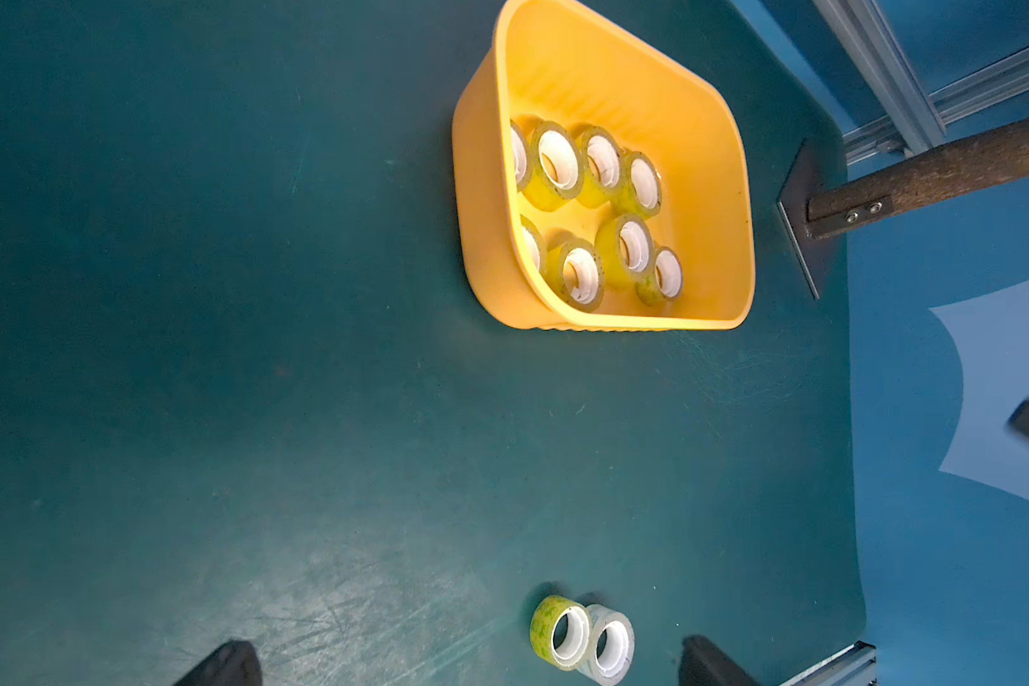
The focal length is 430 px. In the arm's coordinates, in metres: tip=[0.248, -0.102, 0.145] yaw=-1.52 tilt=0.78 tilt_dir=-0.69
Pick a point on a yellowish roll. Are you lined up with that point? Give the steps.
Yellowish roll: pixel (601, 168)
Where the gripper would land if lowered vertically: (317, 526)
Error right in the image ≈ 0.193 m
Error up in the image ≈ 0.221 m
Image right, in the arm's axes = (cos(yaw), sin(yaw)) = (cos(-1.52), sin(-1.52)) = (0.051, -0.999)
Image up, in the arm's axes = (-sin(yaw), cos(yaw)) = (0.999, 0.051)
Move = error right × image right + error up × image up = 0.193 × (0.051, -0.999) + 0.221 × (0.999, 0.051) = (0.231, -0.182) m
Goal = tip + move = (0.248, -0.102) + (0.231, -0.182) = (0.479, -0.284) m
Length of the move = √(0.231² + (-0.182)²) = 0.294 m
Lined up (within 0.02 m)? 0.294 ≥ 0.02, so no
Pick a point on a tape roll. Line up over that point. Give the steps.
Tape roll: pixel (555, 610)
Where the gripper would land if lowered vertically: (317, 526)
Error right in the image ≈ 0.146 m
Error up in the image ≈ -0.064 m
Image right, in the arm's axes = (cos(yaw), sin(yaw)) = (cos(-1.52), sin(-1.52)) = (0.051, -0.999)
Image up, in the arm's axes = (-sin(yaw), cos(yaw)) = (0.999, 0.051)
Move = error right × image right + error up × image up = 0.146 × (0.051, -0.999) + (-0.064) × (0.999, 0.051) = (-0.056, -0.149) m
Goal = tip + move = (0.248, -0.102) + (-0.056, -0.149) = (0.192, -0.251) m
Length of the move = √((-0.056)² + (-0.149)²) = 0.159 m
Lined up before the move (within 0.02 m)? 0.159 ≥ 0.02, so no
